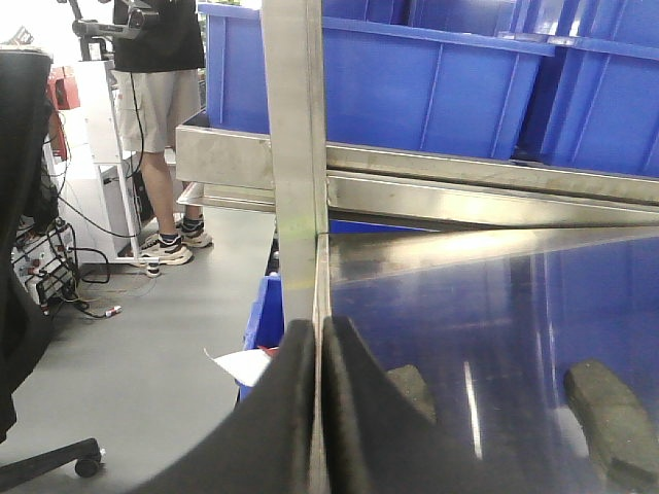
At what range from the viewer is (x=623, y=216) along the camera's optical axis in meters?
0.620

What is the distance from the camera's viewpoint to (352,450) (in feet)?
0.225

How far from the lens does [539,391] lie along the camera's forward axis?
0.351m

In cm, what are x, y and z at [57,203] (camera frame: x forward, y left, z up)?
(228.3, 114.4, 9.3)

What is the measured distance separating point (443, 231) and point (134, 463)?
1096 mm

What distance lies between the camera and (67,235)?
226.4 cm

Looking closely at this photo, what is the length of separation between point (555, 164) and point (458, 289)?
12.52 inches

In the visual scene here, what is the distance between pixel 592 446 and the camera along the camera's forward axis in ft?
0.996

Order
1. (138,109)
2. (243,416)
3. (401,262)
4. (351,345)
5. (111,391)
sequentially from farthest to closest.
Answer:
(138,109), (111,391), (401,262), (351,345), (243,416)

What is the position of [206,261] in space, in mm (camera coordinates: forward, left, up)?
(2327, 492, -174)

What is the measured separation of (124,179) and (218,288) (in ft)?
2.457

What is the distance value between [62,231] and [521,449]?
2281 mm

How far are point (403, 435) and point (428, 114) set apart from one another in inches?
26.57

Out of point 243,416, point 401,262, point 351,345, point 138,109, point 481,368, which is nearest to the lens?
point 243,416

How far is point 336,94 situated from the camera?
27.82 inches

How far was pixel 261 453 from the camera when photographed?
0.067 meters

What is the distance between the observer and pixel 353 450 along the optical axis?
68 mm

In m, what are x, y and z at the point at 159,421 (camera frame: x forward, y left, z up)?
(1.424, 0.430, -0.552)

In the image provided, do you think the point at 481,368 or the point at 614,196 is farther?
the point at 614,196

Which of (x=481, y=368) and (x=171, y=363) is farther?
(x=171, y=363)

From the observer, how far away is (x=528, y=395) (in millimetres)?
347

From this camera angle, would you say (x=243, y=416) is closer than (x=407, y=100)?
Yes
